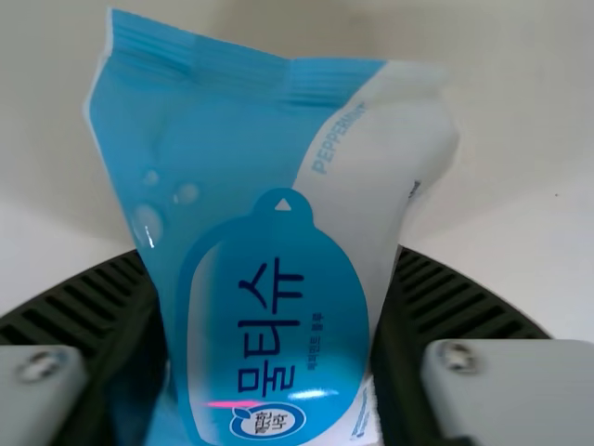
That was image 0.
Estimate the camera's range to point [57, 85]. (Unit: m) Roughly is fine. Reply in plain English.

Looks like 0.11 m.

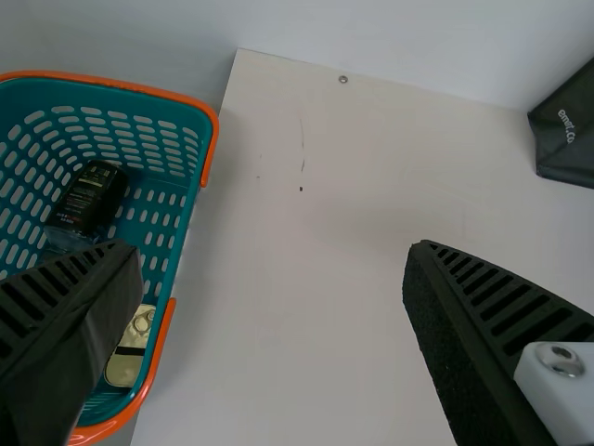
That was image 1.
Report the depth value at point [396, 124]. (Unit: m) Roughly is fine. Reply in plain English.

Approximately 0.55 m.

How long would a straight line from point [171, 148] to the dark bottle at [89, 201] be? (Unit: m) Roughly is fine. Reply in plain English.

My estimate is 0.14 m.

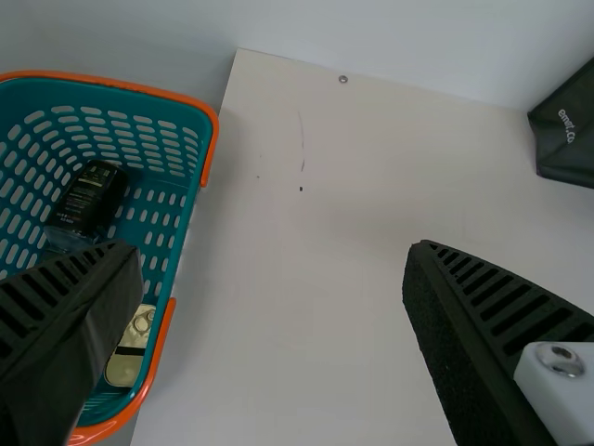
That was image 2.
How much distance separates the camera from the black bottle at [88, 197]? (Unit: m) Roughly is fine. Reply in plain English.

0.51 m from the camera.

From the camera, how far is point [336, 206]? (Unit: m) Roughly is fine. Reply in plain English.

It's roughly 0.47 m from the lens.

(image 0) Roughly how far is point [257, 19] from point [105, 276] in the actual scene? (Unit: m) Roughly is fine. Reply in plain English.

Close to 0.09 m.

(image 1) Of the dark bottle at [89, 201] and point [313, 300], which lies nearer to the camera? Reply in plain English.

Point [313, 300] is closer to the camera.

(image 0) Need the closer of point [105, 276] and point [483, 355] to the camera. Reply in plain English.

Point [483, 355] sits closer.

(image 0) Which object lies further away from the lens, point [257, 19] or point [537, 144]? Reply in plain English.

Point [537, 144] sits farther back.

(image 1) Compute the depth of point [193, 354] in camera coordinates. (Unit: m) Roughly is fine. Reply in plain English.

Roughly 0.38 m from the viewpoint.

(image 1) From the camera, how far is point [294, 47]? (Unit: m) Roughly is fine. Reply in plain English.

Approximately 0.55 m.

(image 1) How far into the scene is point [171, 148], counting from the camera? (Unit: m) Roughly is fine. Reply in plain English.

It's 0.53 m away.

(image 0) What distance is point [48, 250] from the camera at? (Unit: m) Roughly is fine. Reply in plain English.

I'd say 0.13 m.

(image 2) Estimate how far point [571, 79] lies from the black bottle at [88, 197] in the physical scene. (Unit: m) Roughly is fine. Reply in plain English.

Roughly 0.72 m in a straight line.

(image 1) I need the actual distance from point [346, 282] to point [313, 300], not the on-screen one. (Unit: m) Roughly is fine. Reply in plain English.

Roughly 0.05 m in a straight line.

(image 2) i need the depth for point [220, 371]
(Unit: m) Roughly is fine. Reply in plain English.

It's roughly 0.38 m from the lens.

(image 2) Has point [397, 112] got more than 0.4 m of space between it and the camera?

yes

